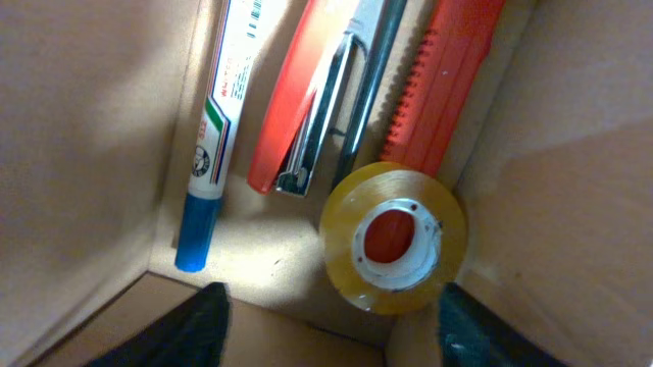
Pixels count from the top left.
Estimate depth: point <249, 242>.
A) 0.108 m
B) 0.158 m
B
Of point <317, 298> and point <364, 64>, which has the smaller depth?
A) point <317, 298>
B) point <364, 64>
B
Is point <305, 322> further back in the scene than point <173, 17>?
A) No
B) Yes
B
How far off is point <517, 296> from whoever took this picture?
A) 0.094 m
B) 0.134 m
A
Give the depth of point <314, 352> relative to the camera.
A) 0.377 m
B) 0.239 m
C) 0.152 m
C
